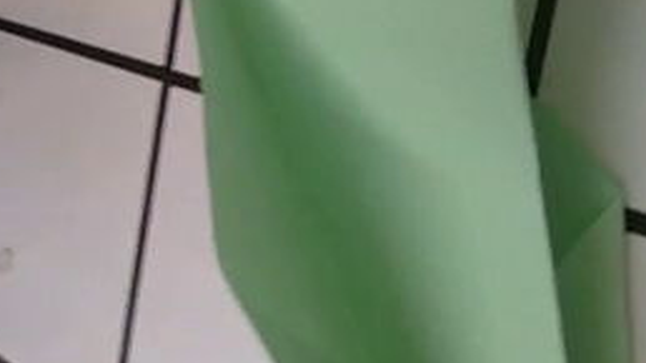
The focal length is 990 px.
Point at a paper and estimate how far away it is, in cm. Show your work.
Position in the image: (376, 178)
Endpoints: (255, 321), (616, 192)
Size in pixels = sqrt((616 - 255)**2 + (321 - 192)**2) = 383 px
Actual size ~ 7.3 cm
Depth = focal length * actual size / size in pixels = 990 * 7.3 / 383 = 18.9 cm
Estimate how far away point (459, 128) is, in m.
0.171
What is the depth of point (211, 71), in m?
0.208
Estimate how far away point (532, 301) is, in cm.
16.1
